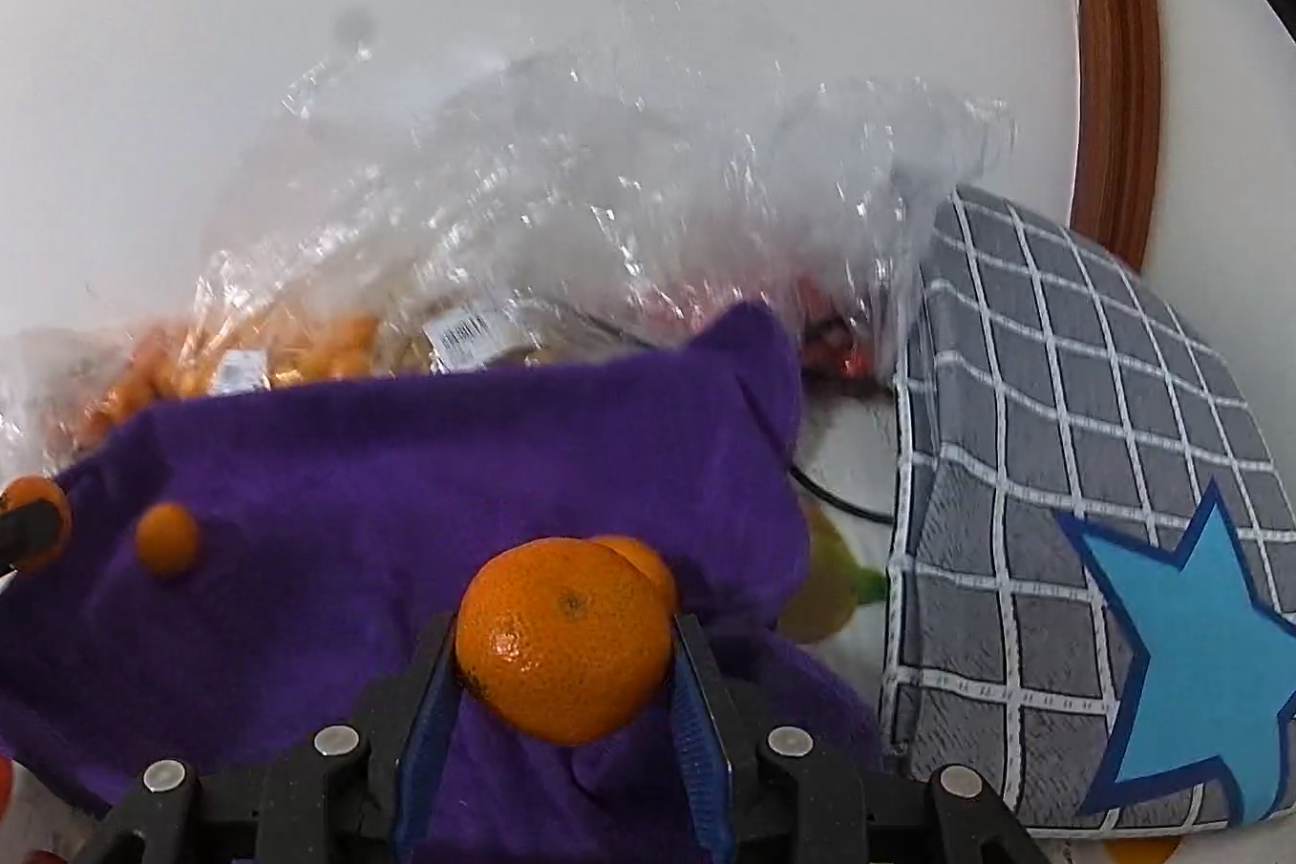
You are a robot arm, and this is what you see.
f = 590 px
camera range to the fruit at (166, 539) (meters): 0.213
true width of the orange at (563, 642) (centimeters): 4.0
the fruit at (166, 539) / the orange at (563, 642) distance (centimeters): 20.6
